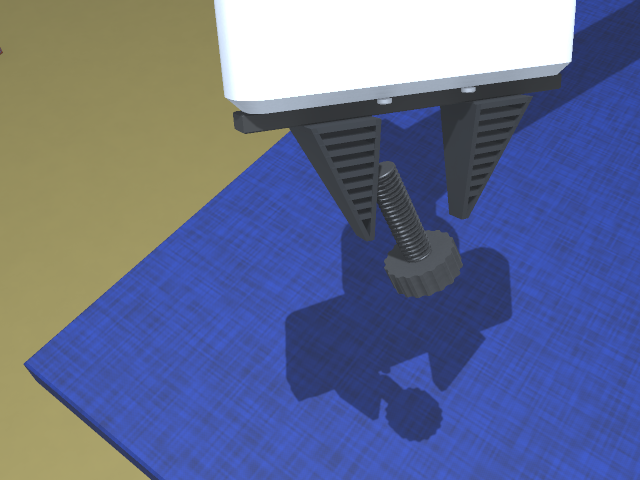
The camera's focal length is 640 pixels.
From the viewpoint of this photo, the bolt at column 417, row 251 is 24 cm away.
From the viewpoint of this photo, pixel column 537, row 210 is 51 cm away.
From the viewpoint of this photo, pixel column 238, row 436 is 39 cm away.
From the viewpoint of this photo, pixel column 454, row 69 is 21 cm away.
From the viewpoint of this photo, pixel column 404, row 119 is 58 cm away.
From the viewpoint of this photo, pixel column 434, row 239 is 25 cm away.
Comparing how far pixel column 330, row 25 and pixel column 268, row 257 are from the camera, the nearer is pixel column 330, row 25.
